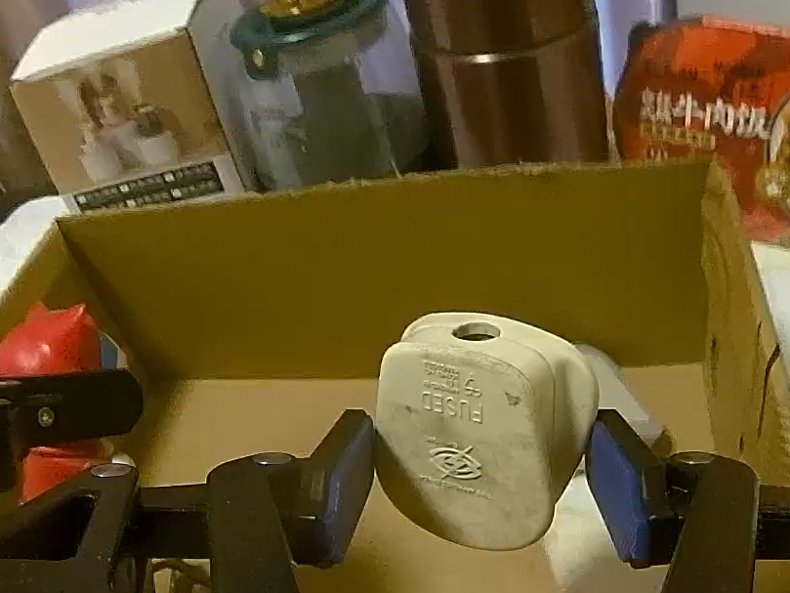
**Question:** In a 1x2 grid whose cells are indexed by increasing x, which cell contains the box located at column 127, row 105, column 0 or column 1?
**Answer:** column 0

**Question:** Compared with panning left, does panning the camera right carry less or more chance of the box located at column 127, row 105 blocking the middle of the view?
**Answer:** less

